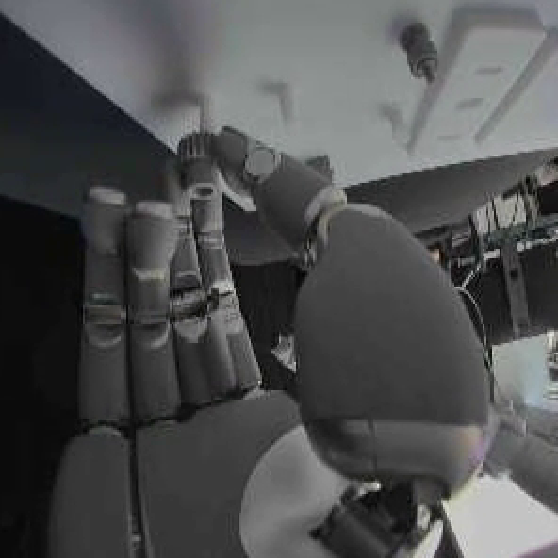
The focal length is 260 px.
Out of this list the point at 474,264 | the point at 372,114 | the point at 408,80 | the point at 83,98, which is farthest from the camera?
the point at 474,264

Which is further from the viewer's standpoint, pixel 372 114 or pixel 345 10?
pixel 372 114

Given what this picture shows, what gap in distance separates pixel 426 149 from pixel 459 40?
116 mm

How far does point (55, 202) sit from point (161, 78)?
0.17m

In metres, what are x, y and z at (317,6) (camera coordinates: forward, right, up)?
(0.070, 0.015, 0.079)

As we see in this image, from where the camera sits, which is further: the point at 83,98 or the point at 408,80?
the point at 408,80

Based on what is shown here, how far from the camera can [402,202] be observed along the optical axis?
342 mm

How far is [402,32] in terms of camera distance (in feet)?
0.27

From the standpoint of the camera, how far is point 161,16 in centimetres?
6.2

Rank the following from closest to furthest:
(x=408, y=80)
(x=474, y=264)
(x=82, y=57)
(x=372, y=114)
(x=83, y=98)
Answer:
(x=82, y=57)
(x=83, y=98)
(x=408, y=80)
(x=372, y=114)
(x=474, y=264)

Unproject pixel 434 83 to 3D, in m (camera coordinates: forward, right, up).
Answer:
(0.108, 0.087, 0.083)

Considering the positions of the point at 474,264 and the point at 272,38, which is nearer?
the point at 272,38

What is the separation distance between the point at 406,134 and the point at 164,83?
0.540 ft

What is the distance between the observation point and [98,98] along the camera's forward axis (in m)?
0.09

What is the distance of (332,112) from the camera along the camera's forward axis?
13.3 centimetres

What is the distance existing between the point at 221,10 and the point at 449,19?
0.10m

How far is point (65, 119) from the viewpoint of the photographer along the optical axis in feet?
0.31

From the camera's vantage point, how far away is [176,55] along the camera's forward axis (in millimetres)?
80

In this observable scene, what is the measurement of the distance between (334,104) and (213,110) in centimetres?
6.6

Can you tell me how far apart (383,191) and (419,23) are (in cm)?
21.9

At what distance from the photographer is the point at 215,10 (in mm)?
66

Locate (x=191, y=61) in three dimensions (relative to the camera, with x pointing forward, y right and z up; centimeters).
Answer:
(8.5, -3.6, 7.1)

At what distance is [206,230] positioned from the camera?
110mm
